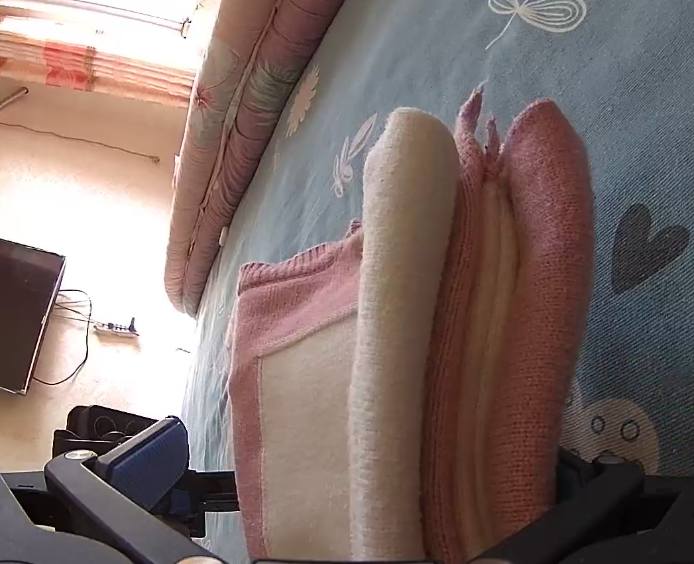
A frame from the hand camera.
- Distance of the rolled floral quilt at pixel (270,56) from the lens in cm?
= 93
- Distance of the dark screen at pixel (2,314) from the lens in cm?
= 175
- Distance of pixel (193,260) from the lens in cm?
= 155
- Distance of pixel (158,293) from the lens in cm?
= 228
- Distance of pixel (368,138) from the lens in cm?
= 51
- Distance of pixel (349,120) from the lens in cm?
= 58
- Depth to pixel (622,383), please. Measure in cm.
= 17
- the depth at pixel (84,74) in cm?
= 238
